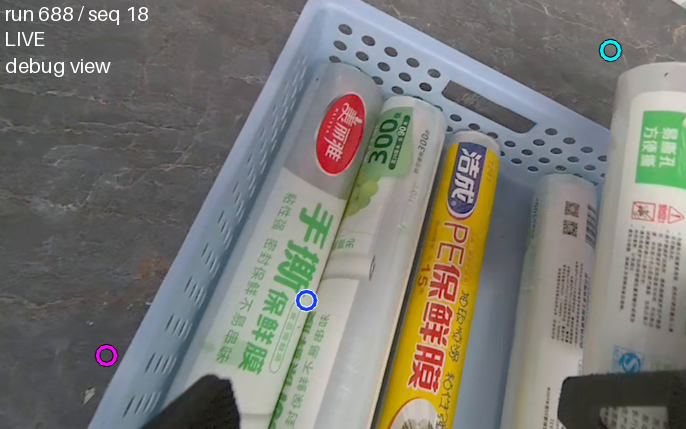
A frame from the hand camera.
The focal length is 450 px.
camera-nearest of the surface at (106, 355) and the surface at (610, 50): the surface at (106, 355)
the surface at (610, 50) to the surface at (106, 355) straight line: 0.468 meters
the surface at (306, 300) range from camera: 0.253 meters
